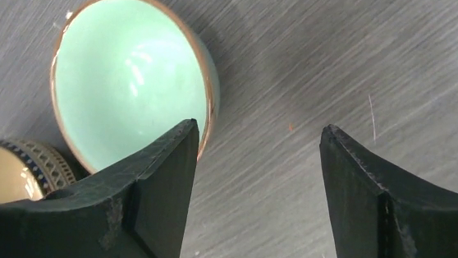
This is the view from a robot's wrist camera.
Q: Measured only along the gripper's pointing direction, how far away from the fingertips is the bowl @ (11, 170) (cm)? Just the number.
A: 3.9
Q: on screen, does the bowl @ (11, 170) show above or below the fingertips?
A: below
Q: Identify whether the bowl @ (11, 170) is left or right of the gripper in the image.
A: left
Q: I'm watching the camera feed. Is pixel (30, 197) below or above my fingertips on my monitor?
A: below
